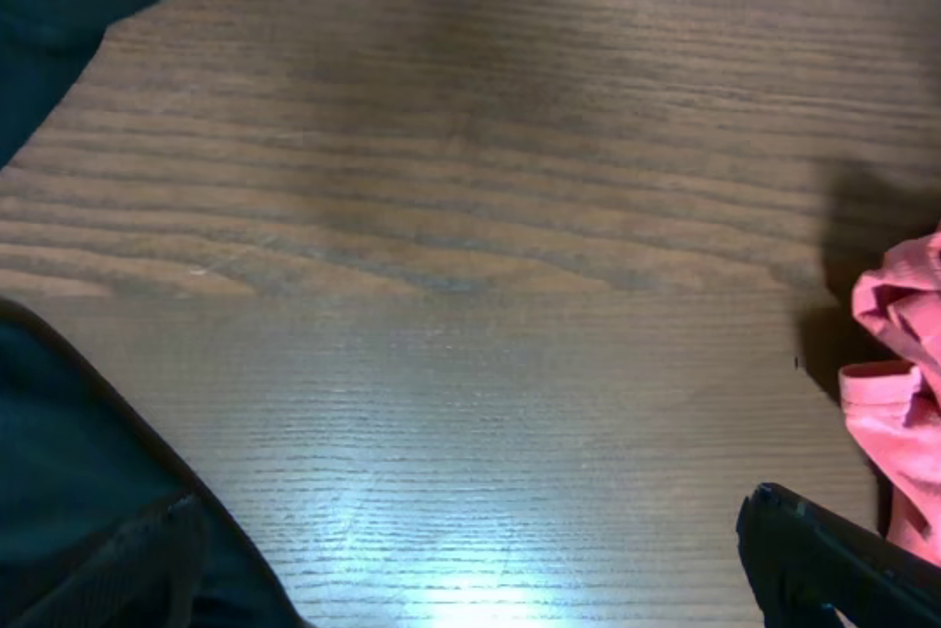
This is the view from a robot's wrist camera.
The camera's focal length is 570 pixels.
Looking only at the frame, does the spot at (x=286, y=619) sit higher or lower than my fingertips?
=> lower
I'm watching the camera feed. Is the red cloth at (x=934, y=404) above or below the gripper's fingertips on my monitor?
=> above
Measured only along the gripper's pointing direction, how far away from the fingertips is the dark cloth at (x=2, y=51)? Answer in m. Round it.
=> 0.18 m
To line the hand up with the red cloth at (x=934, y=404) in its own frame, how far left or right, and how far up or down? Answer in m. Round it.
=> right by 0.20 m, down by 0.07 m
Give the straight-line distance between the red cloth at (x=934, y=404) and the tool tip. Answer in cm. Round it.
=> 24 cm
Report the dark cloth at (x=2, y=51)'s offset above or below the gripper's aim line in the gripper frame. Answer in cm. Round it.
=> up by 7 cm
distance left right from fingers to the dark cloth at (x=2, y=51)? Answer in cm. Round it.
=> left by 19 cm
